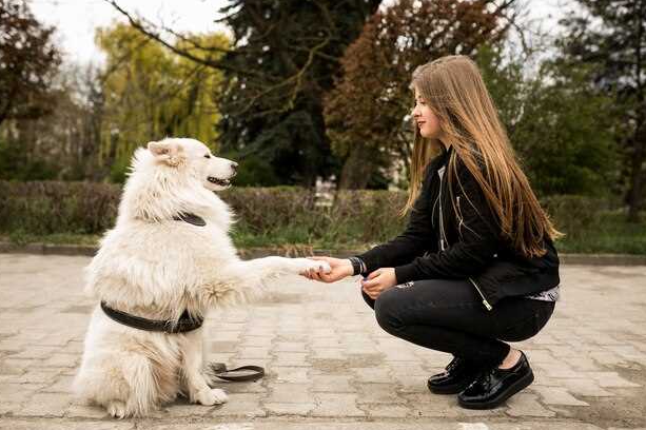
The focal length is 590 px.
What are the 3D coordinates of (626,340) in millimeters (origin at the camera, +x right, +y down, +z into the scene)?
(2624, 1089, 5058)

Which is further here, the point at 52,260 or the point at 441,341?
the point at 52,260

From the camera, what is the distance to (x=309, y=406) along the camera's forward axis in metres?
3.30

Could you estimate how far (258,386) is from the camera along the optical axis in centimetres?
366

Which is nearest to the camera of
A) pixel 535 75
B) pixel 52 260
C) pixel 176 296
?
pixel 176 296

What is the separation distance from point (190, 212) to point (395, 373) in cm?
180

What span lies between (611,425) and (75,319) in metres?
4.62

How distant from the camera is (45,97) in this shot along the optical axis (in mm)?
15986

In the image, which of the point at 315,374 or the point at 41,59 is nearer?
the point at 315,374

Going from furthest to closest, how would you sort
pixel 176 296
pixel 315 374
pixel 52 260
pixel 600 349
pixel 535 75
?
pixel 535 75 → pixel 52 260 → pixel 600 349 → pixel 315 374 → pixel 176 296

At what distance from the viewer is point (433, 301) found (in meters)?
3.20

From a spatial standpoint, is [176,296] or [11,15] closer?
[176,296]

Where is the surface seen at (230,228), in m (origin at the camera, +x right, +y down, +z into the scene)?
(-0.56, 0.08, 3.51)

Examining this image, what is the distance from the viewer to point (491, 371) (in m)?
3.36

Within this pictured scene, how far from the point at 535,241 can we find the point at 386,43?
31.6ft

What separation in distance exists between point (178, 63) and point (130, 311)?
94.8 ft

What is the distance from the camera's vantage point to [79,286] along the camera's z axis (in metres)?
7.42

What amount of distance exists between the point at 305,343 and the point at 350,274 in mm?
1555

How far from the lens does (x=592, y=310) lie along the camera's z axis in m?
6.45

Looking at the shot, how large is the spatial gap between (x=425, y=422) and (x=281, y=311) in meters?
3.21

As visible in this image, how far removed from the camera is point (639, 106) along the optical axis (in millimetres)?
19363

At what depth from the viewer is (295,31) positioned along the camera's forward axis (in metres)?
16.8

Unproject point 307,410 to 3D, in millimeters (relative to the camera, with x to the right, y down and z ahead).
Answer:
(-87, 1080, 3229)
